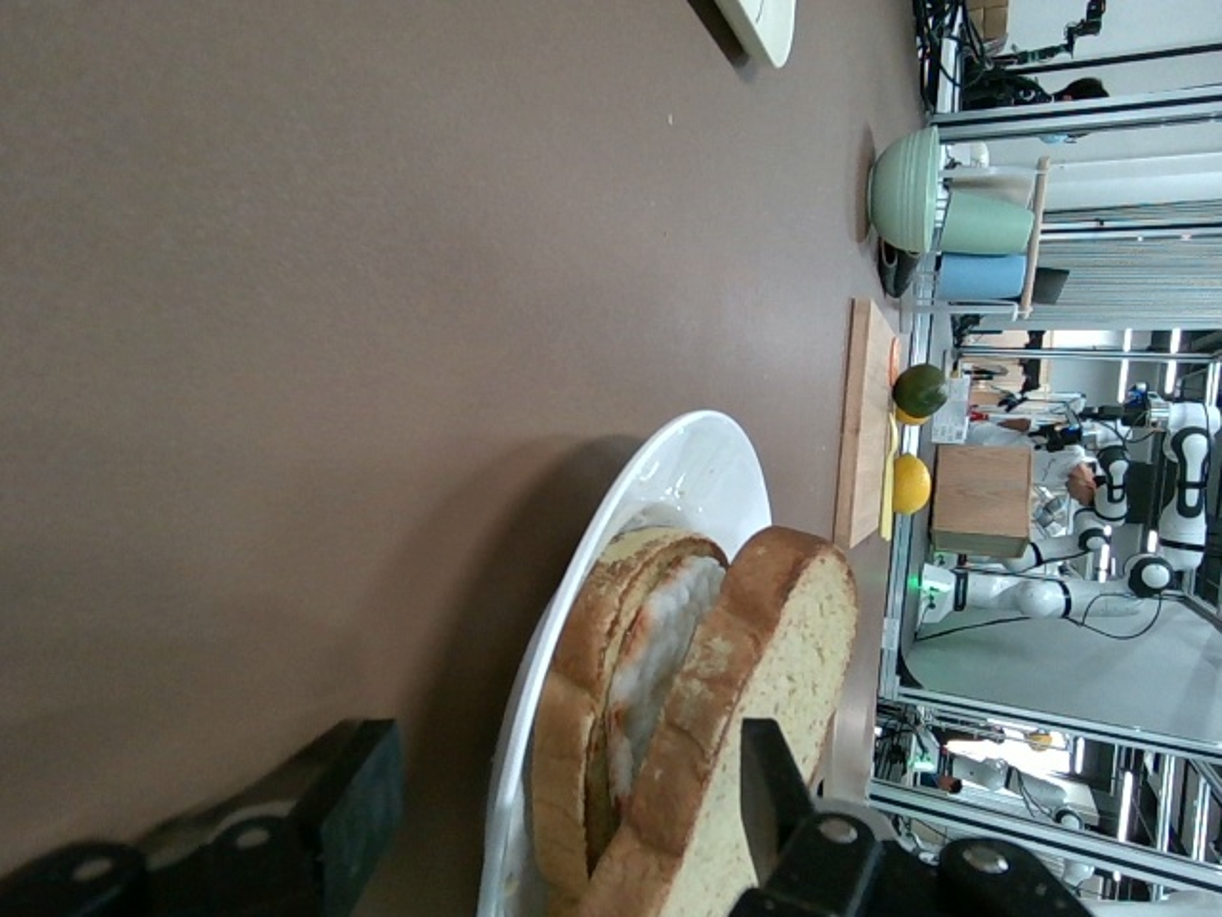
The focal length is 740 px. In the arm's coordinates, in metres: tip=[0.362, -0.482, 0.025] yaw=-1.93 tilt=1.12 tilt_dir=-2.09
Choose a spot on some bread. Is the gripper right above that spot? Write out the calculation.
Bread: pixel (575, 812)
Where the gripper would land: (454, 713)
Error right in the picture ≈ 0.019 m
Error up in the picture ≈ -0.033 m
Picture right, in the arm's axes = (cos(yaw), sin(yaw)) = (cos(-1.93), sin(-1.93)) = (-0.352, -0.936)
Picture up, in the arm's axes = (-sin(yaw), cos(yaw)) = (0.936, -0.352)
Move = error right · picture right + error up · picture up = 0.019 · (-0.352, -0.936) + (-0.033) · (0.936, -0.352) = (-0.038, -0.006) m
New position = tip + move = (0.362, -0.482) + (-0.038, -0.006) = (0.324, -0.488) m
Length of the move = √((-0.038)² + (-0.006)²) = 0.038 m
Lined up (within 0.02 m)? 0.038 ≥ 0.02, so no
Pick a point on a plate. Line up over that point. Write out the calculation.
Plate: pixel (694, 478)
Where the gripper would land: (454, 713)
Error right in the picture ≈ 0.110 m
Error up in the picture ≈ 0.035 m
Picture right, in the arm's axes = (cos(yaw), sin(yaw)) = (cos(-1.93), sin(-1.93)) = (-0.352, -0.936)
Picture up, in the arm's axes = (-sin(yaw), cos(yaw)) = (0.936, -0.352)
Move = error right · picture right + error up · picture up = 0.110 · (-0.352, -0.936) + 0.035 · (0.936, -0.352) = (-0.006, -0.115) m
New position = tip + move = (0.362, -0.482) + (-0.006, -0.115) = (0.356, -0.597) m
Length of the move = √((-0.006)² + (-0.115)²) = 0.115 m
Lined up already (within 0.02 m)? 0.115 ≥ 0.02, so no
